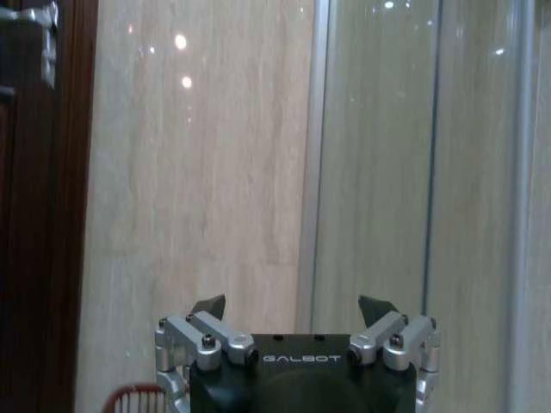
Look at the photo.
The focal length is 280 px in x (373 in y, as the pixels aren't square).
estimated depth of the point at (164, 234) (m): 0.641
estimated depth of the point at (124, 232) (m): 0.619
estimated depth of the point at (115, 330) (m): 0.616
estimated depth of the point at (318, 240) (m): 0.693
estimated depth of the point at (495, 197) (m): 0.328
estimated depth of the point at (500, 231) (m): 0.323
